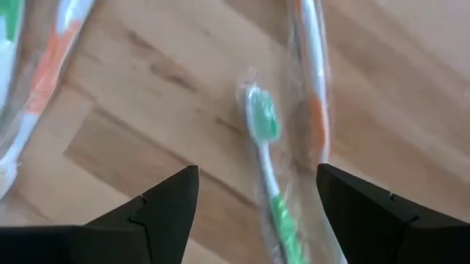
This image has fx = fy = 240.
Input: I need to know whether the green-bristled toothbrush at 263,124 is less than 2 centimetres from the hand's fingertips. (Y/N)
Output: N
